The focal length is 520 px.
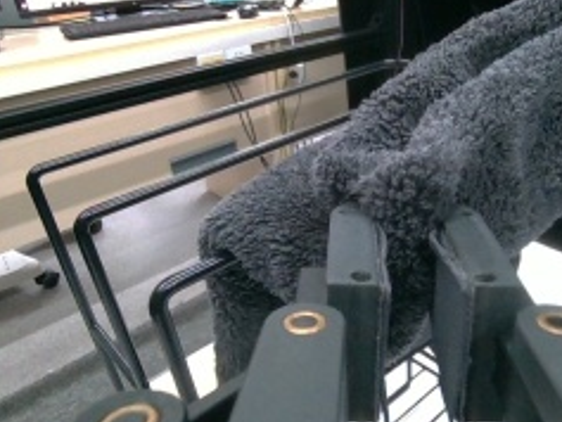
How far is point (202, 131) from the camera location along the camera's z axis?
1.534 meters

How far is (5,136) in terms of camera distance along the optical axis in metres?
0.928

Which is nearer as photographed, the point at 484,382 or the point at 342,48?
the point at 484,382

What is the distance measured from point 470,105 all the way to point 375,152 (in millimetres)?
25

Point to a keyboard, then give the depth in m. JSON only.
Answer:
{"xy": [141, 20], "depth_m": 1.532}

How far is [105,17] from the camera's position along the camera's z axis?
1574 millimetres

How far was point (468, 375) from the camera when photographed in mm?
74

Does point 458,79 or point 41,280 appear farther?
point 41,280

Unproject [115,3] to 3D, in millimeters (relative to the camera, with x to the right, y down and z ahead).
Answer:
(-481, -612, 1591)

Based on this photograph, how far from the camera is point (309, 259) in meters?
0.105

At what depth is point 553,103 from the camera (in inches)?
4.49

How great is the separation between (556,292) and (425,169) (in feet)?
1.540

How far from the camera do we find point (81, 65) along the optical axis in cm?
124.8

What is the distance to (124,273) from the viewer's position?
1.788m

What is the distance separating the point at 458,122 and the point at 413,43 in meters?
1.408

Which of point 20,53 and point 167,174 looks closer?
point 20,53

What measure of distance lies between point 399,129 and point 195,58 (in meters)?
1.364

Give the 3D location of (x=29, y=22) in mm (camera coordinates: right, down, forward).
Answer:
(-688, -523, 1526)
